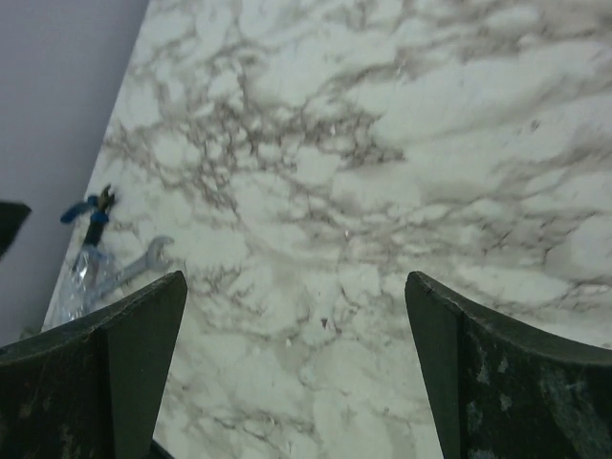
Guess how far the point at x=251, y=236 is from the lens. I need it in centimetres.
about 42.5 centimetres
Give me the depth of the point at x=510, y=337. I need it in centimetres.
about 8.0 centimetres
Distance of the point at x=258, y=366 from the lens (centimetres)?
about 38.6 centimetres
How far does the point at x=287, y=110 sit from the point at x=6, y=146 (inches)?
about 18.5 inches
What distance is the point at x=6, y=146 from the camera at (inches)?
about 22.7 inches
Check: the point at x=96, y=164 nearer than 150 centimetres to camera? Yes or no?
yes
